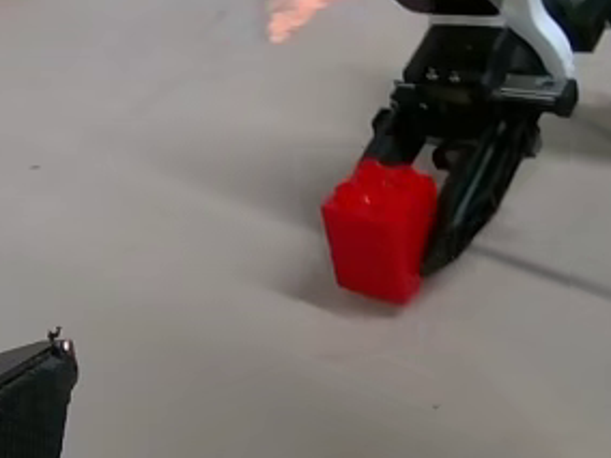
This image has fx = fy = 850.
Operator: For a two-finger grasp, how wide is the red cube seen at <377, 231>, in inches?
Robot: 1.5
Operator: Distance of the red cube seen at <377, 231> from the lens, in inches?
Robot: 11.5
